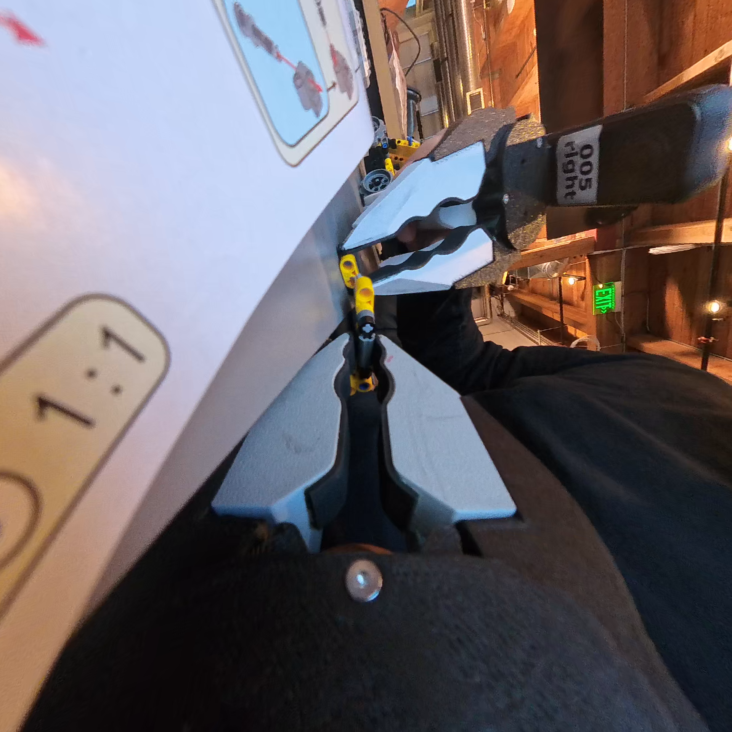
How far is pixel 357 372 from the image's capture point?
0.452 ft

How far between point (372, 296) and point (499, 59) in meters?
6.89

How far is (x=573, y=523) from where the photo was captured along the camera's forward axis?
0.203ft

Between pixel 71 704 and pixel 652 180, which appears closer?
pixel 71 704

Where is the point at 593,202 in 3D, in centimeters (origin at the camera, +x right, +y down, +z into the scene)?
(13.6, -9.8, 18.3)

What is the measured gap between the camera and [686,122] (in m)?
0.13

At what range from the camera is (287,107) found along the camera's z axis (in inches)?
1.67

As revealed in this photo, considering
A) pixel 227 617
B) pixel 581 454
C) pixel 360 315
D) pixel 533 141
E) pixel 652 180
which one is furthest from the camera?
pixel 581 454

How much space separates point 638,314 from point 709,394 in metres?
4.58

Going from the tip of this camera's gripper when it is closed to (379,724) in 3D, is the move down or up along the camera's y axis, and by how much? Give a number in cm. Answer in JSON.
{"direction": "down", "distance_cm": 5.8}

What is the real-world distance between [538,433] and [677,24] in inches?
188.72

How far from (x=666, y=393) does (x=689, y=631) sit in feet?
0.65

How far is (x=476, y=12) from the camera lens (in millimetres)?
4705

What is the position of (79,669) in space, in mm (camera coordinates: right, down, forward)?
(-40, 42, 43)

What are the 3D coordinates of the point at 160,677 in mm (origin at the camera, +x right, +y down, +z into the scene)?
(-27, 41, 40)

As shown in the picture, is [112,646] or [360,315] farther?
[360,315]

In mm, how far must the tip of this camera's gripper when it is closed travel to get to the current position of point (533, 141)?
166

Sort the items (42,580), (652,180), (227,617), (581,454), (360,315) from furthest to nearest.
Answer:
(581,454) → (652,180) → (360,315) → (227,617) → (42,580)

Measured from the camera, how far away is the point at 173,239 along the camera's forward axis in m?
0.03

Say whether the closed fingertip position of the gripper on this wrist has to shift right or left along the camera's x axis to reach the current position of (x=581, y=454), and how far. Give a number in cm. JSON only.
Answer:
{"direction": "right", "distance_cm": 15.8}

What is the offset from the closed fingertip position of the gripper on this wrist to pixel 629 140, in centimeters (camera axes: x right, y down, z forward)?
(13.2, -9.8, 0.1)

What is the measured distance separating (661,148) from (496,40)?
683.8 cm

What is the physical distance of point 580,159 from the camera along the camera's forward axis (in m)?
0.18

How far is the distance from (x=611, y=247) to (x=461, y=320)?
440.5 centimetres

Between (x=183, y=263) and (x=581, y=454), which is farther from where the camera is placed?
(x=581, y=454)

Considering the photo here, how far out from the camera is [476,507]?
0.06m

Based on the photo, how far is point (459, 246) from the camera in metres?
0.18
